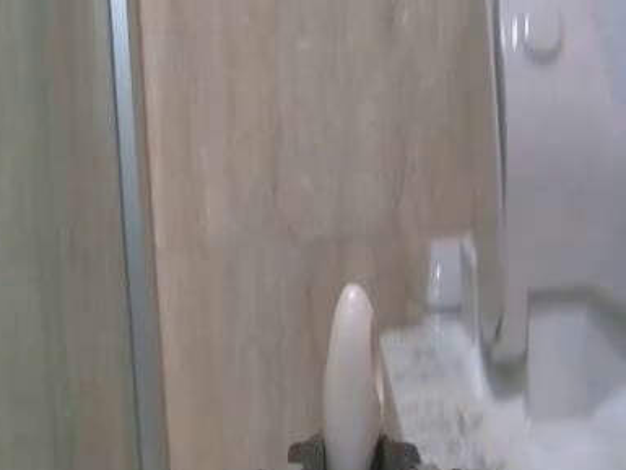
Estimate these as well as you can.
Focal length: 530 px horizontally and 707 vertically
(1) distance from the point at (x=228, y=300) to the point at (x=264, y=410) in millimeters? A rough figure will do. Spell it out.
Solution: One hundred twenty-six millimetres
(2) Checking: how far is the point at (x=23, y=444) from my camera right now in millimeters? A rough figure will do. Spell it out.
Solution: Five hundred fourteen millimetres
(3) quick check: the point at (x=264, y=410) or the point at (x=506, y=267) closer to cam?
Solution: The point at (x=506, y=267)
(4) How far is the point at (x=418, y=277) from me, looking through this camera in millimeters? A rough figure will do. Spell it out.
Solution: Seven hundred thirty-six millimetres
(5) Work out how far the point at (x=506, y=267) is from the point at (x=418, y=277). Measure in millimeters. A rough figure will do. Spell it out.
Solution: Three hundred seven millimetres
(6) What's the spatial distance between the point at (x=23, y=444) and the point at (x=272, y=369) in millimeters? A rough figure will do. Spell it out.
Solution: Three hundred ten millimetres
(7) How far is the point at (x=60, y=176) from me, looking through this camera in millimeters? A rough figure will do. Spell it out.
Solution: Six hundred six millimetres
